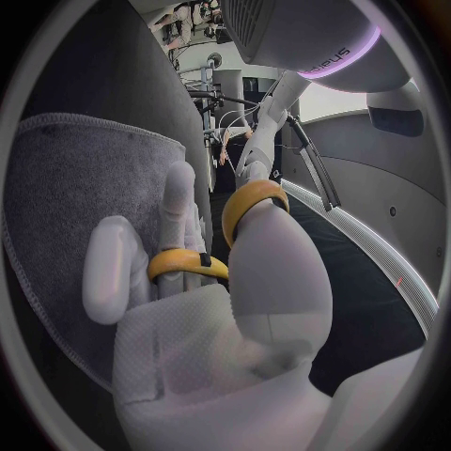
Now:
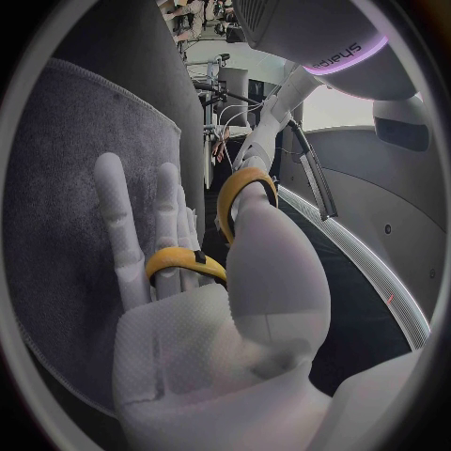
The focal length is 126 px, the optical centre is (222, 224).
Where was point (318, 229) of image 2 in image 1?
[324, 219]
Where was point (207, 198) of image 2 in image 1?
[212, 201]
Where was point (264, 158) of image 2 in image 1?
[265, 161]
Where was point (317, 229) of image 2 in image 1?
[322, 219]
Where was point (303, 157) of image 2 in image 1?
[302, 151]
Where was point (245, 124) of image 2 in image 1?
[244, 124]
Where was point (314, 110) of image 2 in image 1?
[310, 100]
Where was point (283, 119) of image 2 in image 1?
[280, 119]
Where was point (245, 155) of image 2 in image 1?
[247, 160]
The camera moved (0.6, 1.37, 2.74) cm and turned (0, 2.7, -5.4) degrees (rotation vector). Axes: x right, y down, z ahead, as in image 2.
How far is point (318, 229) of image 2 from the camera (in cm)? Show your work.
In image 1: (324, 219)
Lens distortion: too large to triangulate
Depth by eye ≈ 153.2 cm
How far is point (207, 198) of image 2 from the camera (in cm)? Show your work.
In image 1: (212, 201)
Lens distortion: too large to triangulate
Depth by eye ≈ 226.2 cm
